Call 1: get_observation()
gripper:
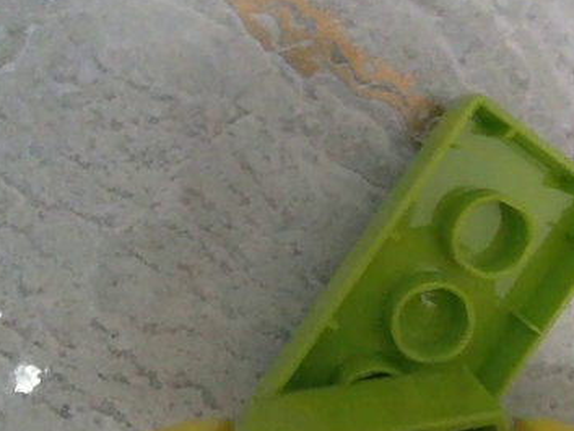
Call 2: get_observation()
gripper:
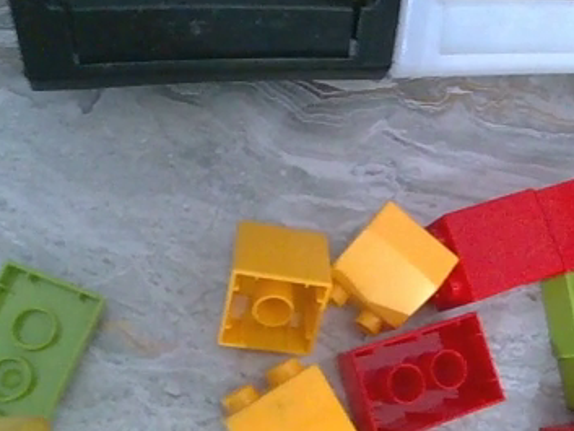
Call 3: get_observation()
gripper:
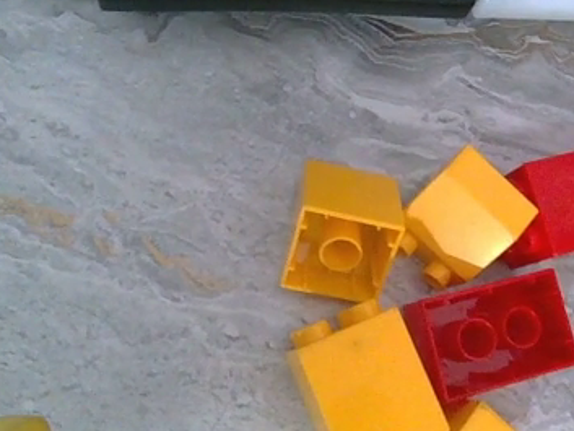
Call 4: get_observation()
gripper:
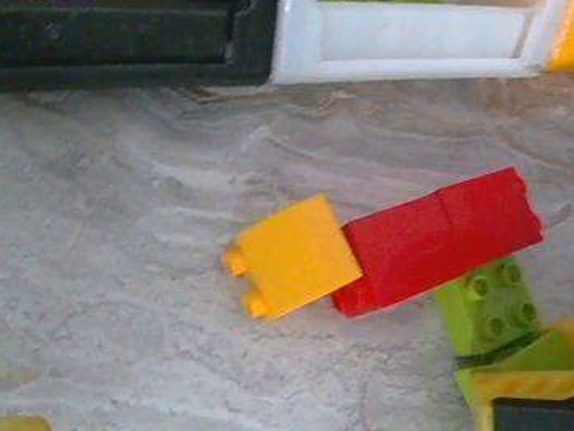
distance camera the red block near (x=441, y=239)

22.6 centimeters

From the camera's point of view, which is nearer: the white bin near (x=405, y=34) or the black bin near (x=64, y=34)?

the black bin

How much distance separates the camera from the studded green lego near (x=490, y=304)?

23.8 centimeters

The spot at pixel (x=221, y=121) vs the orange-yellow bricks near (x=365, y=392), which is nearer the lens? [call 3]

the orange-yellow bricks near (x=365, y=392)

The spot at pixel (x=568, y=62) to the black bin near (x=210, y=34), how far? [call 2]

13.9 centimeters

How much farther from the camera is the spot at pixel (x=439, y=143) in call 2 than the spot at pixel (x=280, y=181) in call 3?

3.8 centimeters

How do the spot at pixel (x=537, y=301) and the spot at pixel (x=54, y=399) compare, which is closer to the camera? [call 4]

the spot at pixel (x=54, y=399)

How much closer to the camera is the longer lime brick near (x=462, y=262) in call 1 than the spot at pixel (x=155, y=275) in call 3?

10.7 centimeters

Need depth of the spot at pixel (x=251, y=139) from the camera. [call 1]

10.3 centimeters

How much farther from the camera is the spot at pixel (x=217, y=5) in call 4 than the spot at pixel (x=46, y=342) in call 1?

10.0 centimeters

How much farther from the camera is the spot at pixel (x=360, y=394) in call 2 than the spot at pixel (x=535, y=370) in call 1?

9.5 centimeters

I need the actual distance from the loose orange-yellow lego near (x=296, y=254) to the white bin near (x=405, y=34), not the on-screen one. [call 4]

9.3 centimeters

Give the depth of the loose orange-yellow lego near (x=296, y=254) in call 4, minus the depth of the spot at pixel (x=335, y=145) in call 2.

-4.1 centimeters

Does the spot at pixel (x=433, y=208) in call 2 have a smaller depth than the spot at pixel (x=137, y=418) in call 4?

no

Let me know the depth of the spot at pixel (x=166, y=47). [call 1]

10.0 centimeters

